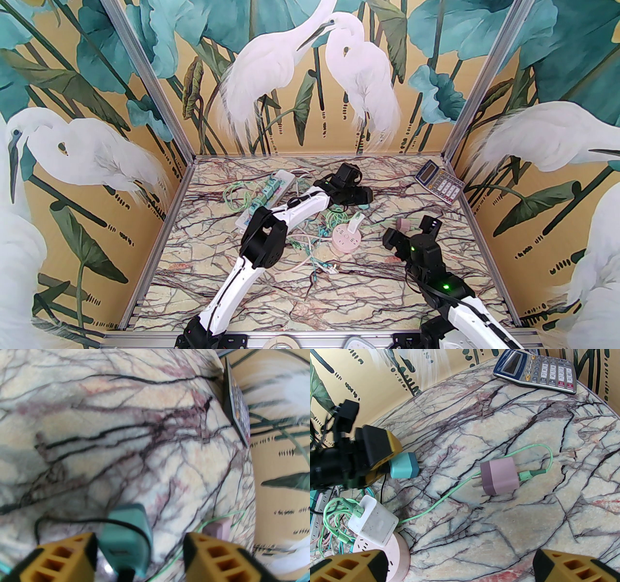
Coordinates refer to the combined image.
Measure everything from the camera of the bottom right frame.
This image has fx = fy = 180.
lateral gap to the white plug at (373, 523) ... 11.4 cm to the left.
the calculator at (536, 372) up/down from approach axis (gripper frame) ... 10.8 cm up.
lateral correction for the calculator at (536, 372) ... Right.
